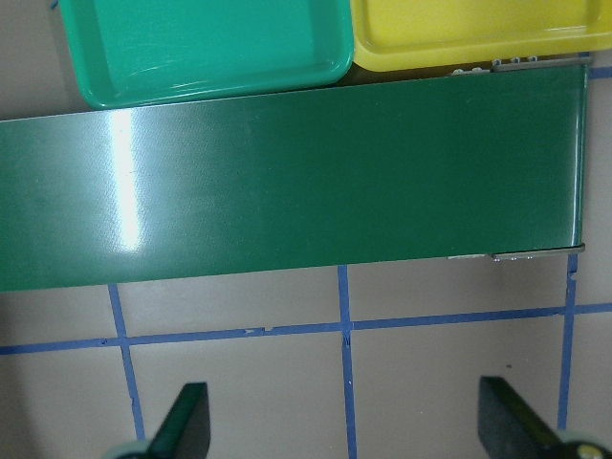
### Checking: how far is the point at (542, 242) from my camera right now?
38.0 cm

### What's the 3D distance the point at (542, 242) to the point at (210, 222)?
28.5 cm

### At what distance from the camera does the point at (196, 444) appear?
12.9 cm

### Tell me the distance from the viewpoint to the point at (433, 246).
38.3 cm

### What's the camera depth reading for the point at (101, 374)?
50.3 cm

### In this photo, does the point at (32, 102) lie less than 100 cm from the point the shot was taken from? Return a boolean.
true

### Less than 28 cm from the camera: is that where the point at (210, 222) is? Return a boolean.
false

